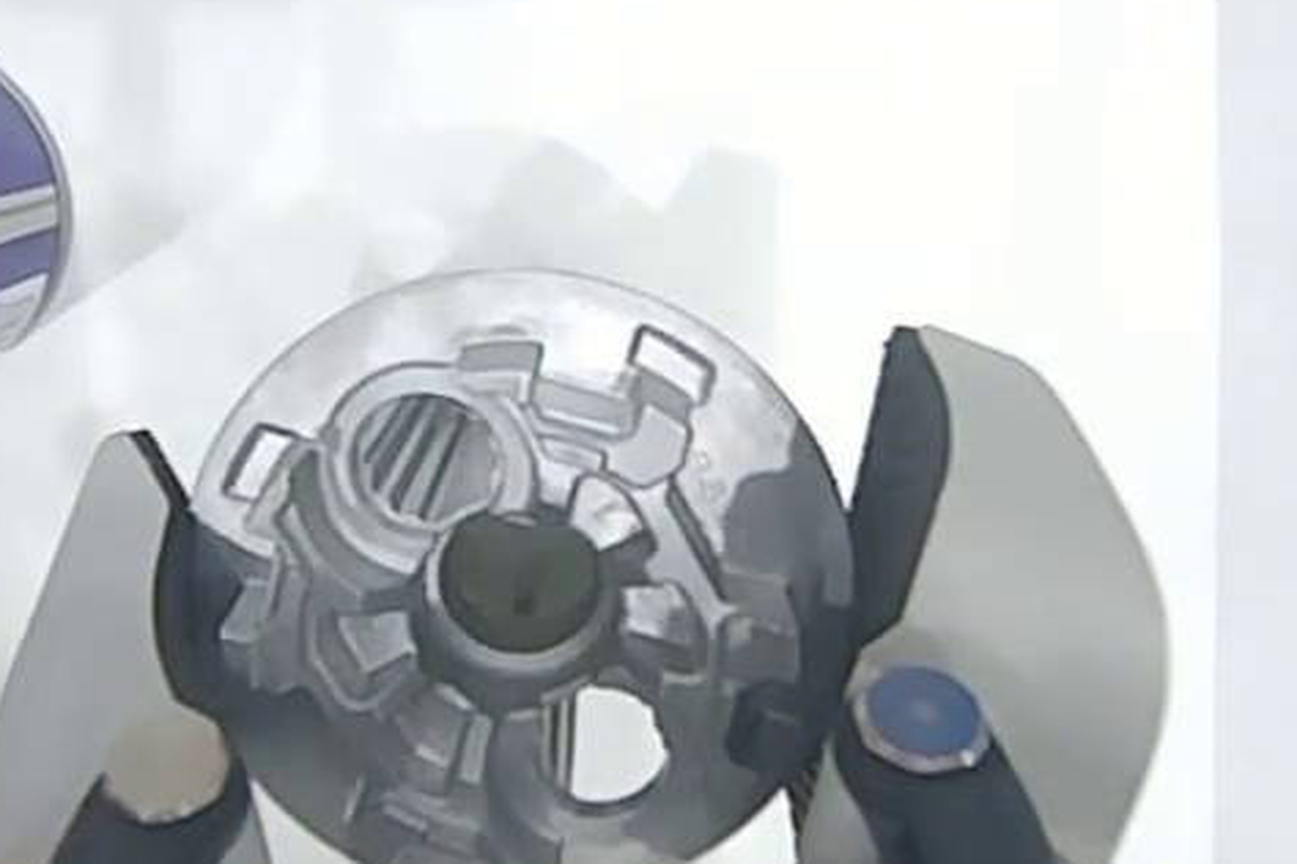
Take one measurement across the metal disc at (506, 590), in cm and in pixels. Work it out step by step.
Actual size ≈ 5.2 cm
Edges: (203, 612), (849, 566)
Apparent size = sqrt((849 - 203)^2 + (612 - 566)^2) = 648 px
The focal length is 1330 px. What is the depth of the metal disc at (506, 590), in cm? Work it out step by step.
Depth = focal length * actual size / apparent size = 1330 * 5.2 / 648 = 10.7 cm
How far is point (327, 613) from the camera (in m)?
0.108
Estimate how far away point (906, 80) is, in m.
0.166
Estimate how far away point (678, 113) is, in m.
0.167
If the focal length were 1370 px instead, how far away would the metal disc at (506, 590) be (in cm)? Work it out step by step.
Depth = focal length * actual size / apparent size = 1370 * 5.2 / 648 = 11.0 cm
